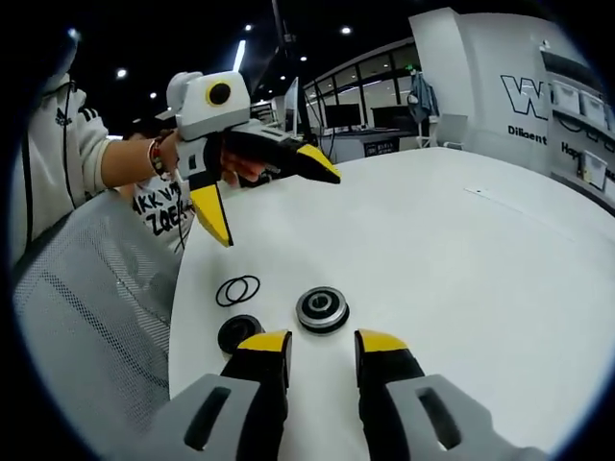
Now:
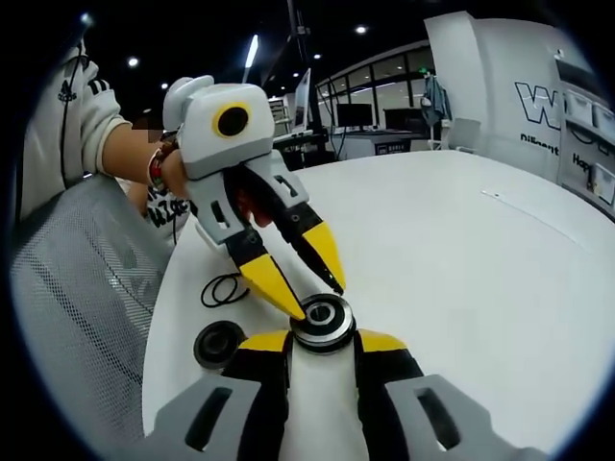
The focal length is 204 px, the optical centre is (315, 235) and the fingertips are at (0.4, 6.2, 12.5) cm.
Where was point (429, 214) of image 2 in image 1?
[413, 214]
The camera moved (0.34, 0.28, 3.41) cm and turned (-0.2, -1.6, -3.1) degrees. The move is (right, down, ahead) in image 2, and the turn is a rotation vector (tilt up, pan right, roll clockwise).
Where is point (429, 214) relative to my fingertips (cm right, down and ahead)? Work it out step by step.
Match in image 1: (413, 214)
Lens distortion: too large to triangulate
Depth by eye ≈ 25.8 cm
Right of the camera ≈ 16.1 cm
Down from the camera ≈ -3.0 cm
Offset = (right, down, depth) − fingertips = (16.1, -3.0, 25.8) − (0.4, 6.2, 12.5) = (15.7, -9.2, 13.3) cm
If I closed now, would that point be between the fingertips? no
